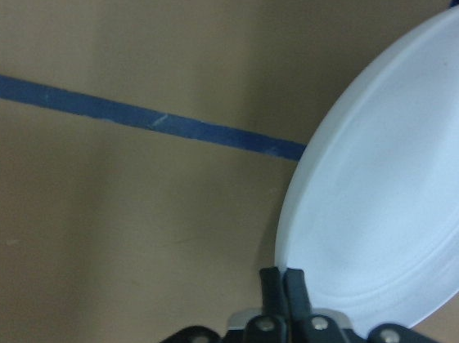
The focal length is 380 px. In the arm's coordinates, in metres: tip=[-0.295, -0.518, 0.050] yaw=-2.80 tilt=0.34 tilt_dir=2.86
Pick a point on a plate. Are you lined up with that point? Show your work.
Plate: at (395, 212)
Where the gripper would land: (245, 228)
Offset right in the image ≈ 0.086 m
Offset up in the image ≈ 0.004 m
Image right, in the arm's axes = (cos(yaw), sin(yaw)) = (cos(-2.80), sin(-2.80)) = (-0.942, -0.335)
Image up, in the arm's axes = (-sin(yaw), cos(yaw)) = (0.335, -0.942)
Move = offset right * image right + offset up * image up = 0.086 * (-0.942, -0.335) + 0.004 * (0.335, -0.942) = (-0.080, -0.033) m
Target = tip + move = (-0.295, -0.518) + (-0.080, -0.033) = (-0.375, -0.551) m
Length of the move = sqrt((-0.080)^2 + (-0.033)^2) = 0.087 m
Lined up (within 0.02 m)? 0.087 >= 0.02, so no
